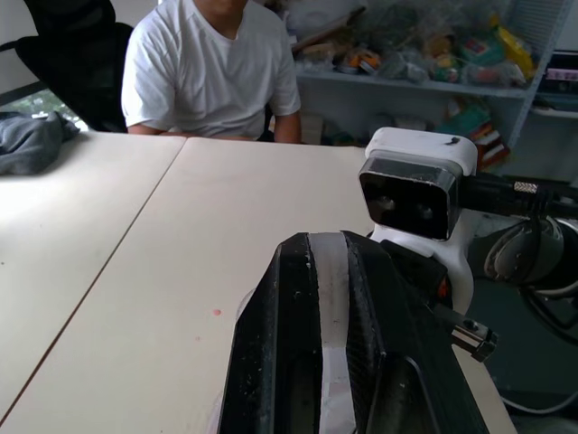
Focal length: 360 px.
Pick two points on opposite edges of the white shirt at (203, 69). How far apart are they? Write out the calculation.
Actual size ≈ 48.2 cm
Edges: (125, 69), (293, 69)
Size in pixels = 293 - 125 = 168 px
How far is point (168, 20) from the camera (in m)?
0.860
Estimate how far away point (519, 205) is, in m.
0.143
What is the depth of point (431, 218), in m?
0.157
